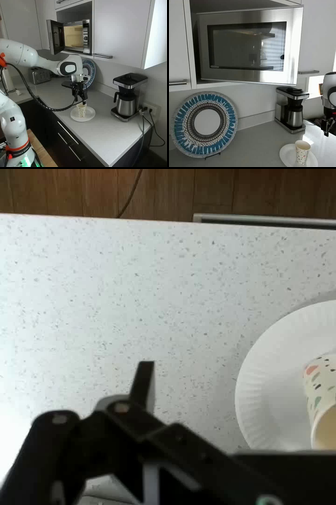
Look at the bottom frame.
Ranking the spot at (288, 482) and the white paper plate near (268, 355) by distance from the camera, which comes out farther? white paper plate near (268, 355)
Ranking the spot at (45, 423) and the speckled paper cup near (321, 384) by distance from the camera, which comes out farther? speckled paper cup near (321, 384)
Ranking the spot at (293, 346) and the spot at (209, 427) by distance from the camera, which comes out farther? spot at (209, 427)
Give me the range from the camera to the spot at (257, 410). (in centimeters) 37.8
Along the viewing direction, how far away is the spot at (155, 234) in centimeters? 35.2
